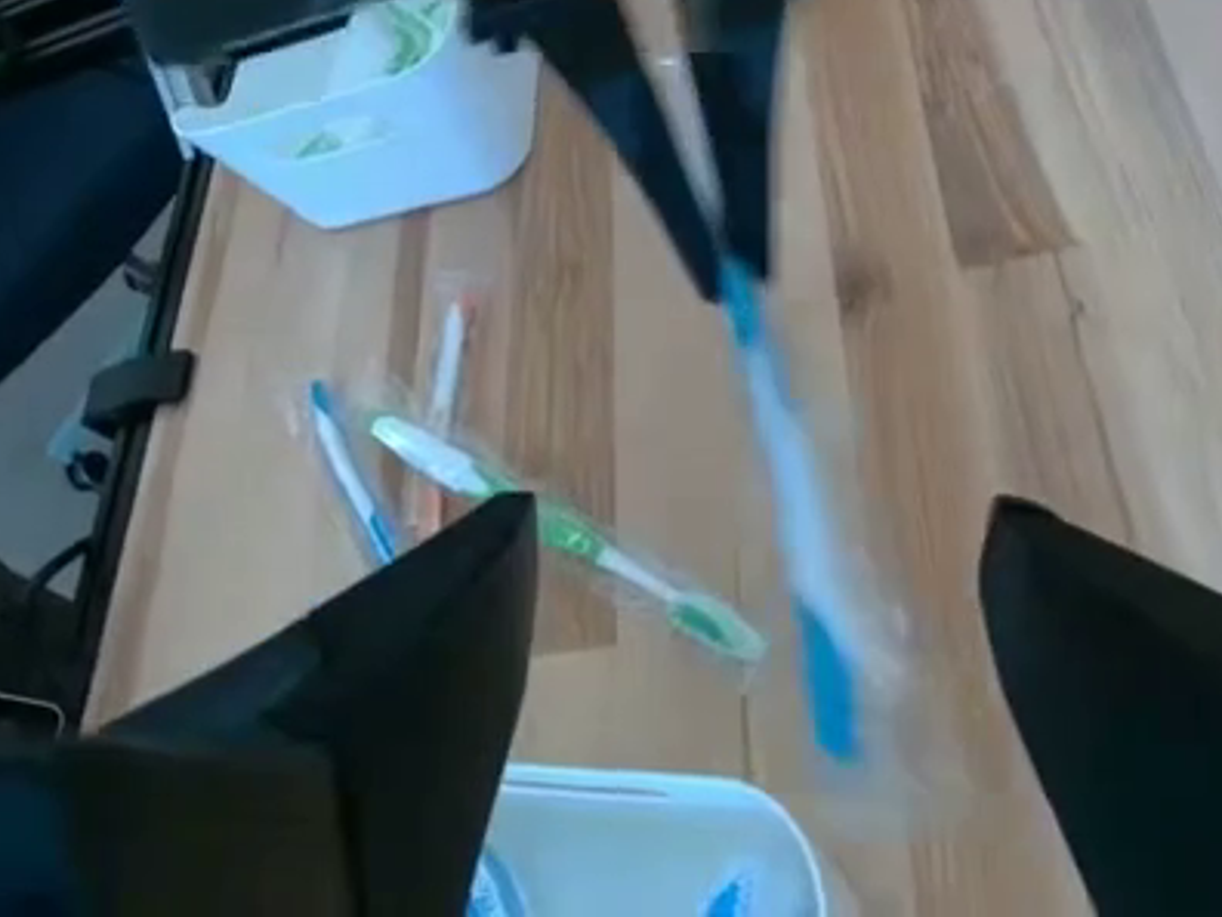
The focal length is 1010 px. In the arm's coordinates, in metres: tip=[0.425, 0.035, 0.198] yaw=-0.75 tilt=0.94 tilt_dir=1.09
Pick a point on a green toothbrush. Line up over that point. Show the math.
Green toothbrush: at (705, 619)
Spot straight below the gripper: (965, 795)
Gap right in the image ≈ -0.074 m
Gap up in the image ≈ 0.056 m
Image right, in the arm's axes = (cos(yaw), sin(yaw)) = (cos(-0.75), sin(-0.75)) = (0.732, -0.682)
Image up, in the arm's axes = (-sin(yaw), cos(yaw)) = (0.682, 0.732)
Move = gap right · image right + gap up · image up = -0.074 · (0.732, -0.682) + 0.056 · (0.682, 0.732) = (-0.016, 0.091) m
New position = tip + move = (0.425, 0.035) + (-0.016, 0.091) = (0.409, 0.126) m
Length of the move = √((-0.016)² + 0.091²) = 0.092 m
Lined up before the move (within 0.02 m)? 0.092 ≥ 0.02, so no
